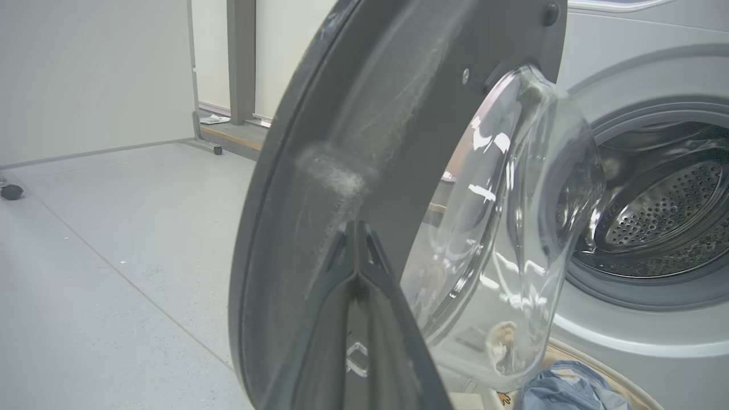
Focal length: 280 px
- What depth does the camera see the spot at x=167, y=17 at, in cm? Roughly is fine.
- roughly 135 centimetres
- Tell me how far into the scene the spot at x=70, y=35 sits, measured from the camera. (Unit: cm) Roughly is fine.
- roughly 112 centimetres
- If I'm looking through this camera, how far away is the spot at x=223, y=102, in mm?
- roughly 2027 millimetres
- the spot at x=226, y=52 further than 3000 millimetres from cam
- no
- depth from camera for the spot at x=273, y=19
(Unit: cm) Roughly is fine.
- roughly 165 centimetres
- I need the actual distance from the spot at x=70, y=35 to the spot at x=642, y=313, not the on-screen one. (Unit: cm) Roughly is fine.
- roughly 206 centimetres
